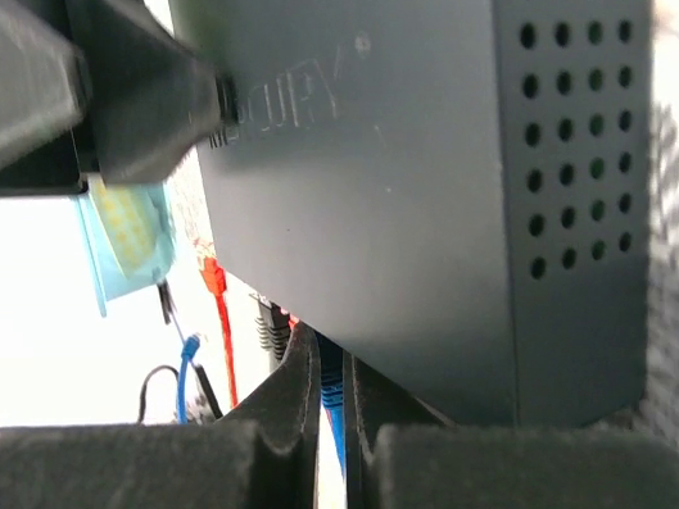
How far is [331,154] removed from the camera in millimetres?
88

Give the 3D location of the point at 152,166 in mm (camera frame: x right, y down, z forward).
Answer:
(-60, -28, 161)

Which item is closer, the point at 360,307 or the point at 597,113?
the point at 597,113

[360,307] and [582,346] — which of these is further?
[360,307]

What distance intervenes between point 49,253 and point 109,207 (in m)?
0.218

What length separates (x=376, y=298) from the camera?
8.5cm

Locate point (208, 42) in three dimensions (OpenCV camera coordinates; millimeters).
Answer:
(-37, -60, 144)

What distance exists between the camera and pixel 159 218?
0.539m

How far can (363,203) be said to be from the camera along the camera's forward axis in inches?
3.24

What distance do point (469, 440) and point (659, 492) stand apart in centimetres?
1.2

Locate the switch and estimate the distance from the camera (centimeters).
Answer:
[380,189], 7.6 centimeters

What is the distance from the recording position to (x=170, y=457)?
1.28 inches

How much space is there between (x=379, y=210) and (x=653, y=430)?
0.051 metres

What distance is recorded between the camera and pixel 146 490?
0.031 metres

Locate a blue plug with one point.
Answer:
[331,394]

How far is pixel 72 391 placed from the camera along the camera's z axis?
2.424 ft

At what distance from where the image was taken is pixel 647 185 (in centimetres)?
6.3

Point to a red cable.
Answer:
(216, 291)

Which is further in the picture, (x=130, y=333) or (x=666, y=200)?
(x=130, y=333)

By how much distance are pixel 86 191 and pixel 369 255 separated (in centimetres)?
14.1
